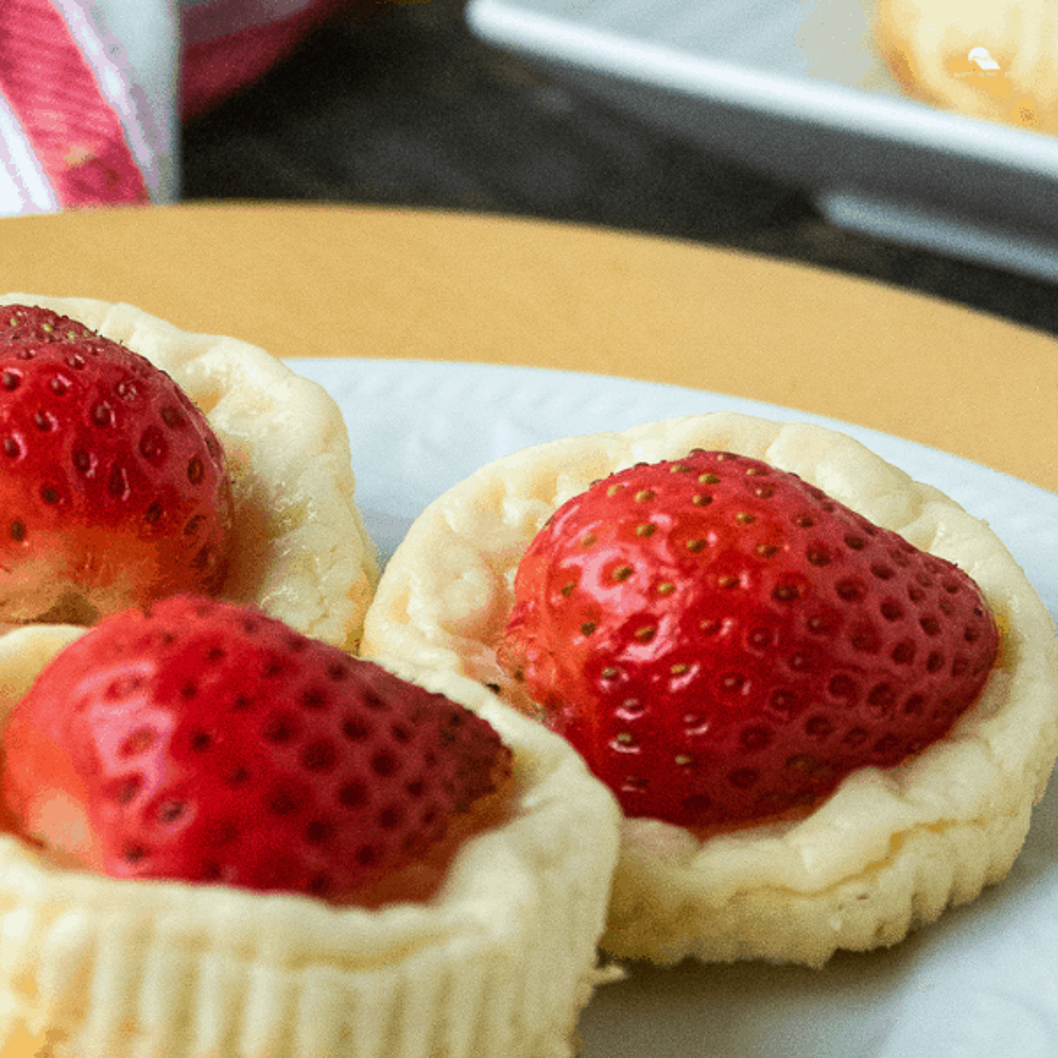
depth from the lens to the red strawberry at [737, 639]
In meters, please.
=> The z-distance from the camera to the red strawberry at [737, 639] is 0.150 m.
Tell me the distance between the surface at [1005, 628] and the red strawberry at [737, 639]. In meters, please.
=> Measured in 3D, the distance from the surface at [1005, 628] to the red strawberry at [737, 639] is 0.028 m.
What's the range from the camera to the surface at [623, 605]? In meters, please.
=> The surface at [623, 605] appears at a camera distance of 0.153 m.
